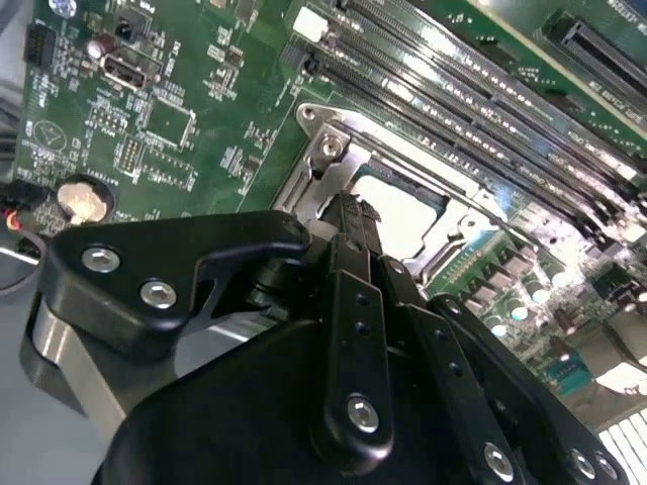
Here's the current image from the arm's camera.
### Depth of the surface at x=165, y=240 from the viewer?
Roughly 8.3 centimetres.

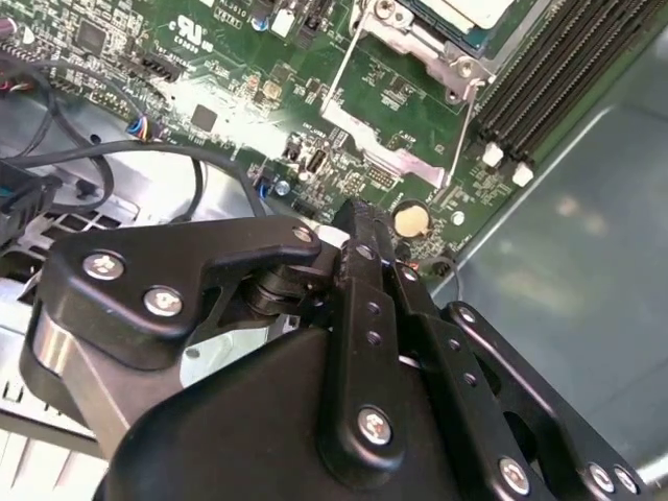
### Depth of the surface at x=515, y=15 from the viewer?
Roughly 18.1 centimetres.

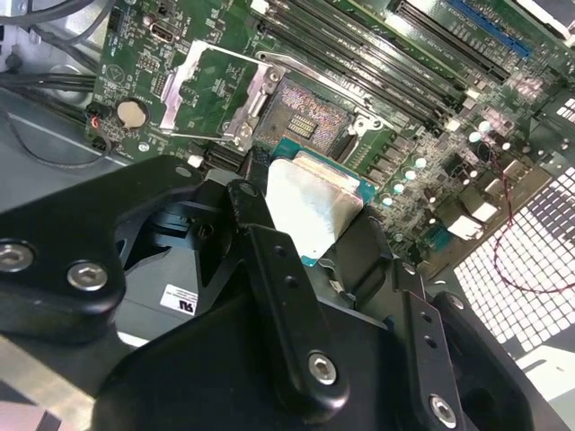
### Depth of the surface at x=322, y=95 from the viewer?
Roughly 24.7 centimetres.

